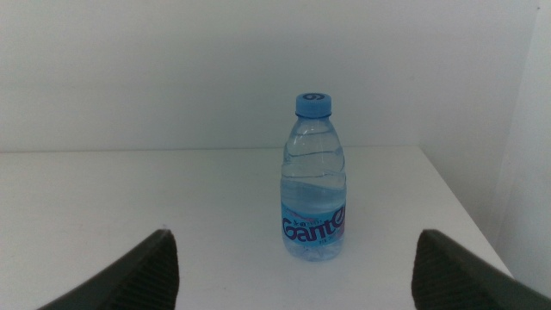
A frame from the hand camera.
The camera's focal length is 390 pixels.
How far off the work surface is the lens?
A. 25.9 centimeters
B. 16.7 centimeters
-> A
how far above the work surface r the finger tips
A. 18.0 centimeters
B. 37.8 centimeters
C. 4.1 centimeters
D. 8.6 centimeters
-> A
